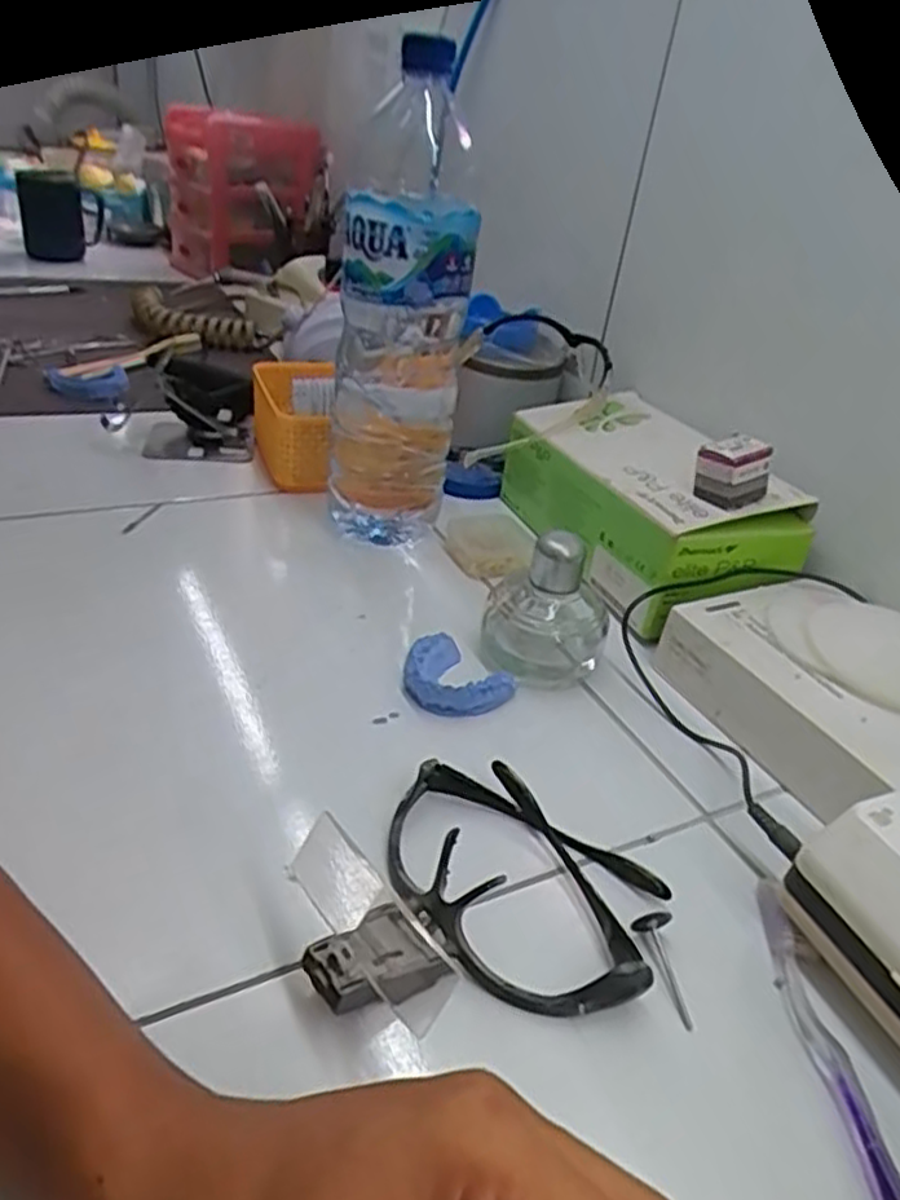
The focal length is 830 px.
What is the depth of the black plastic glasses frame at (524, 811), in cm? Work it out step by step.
Endpoints: (398, 803), (649, 990)
Physical span ~ 13.4 cm
Span in the image = sqrt((649 - 398)**2 + (990 - 803)**2) = 313 px
Depth = focal length * physical span / span in the image = 830 * 13.4 / 313 = 35.5 cm
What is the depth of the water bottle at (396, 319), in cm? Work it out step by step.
Endpoints: (425, 35), (392, 545)
Physical span ~ 34.7 cm
Span in the image = sqrt((425 - 392)**2 + (545 - 35)**2) = 511 px
Depth = focal length * physical span / span in the image = 830 * 34.7 / 511 = 56.4 cm
